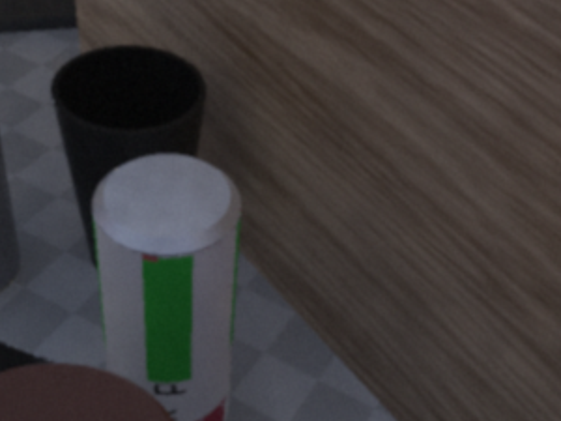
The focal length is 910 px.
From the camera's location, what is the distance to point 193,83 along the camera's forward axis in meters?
0.436

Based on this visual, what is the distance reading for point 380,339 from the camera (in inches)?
16.20

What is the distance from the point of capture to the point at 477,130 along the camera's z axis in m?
0.309

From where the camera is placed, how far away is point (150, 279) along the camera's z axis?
323mm

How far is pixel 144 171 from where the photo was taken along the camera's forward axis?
0.339 meters

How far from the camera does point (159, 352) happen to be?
35.1cm

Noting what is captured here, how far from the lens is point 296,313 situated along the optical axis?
0.470 metres
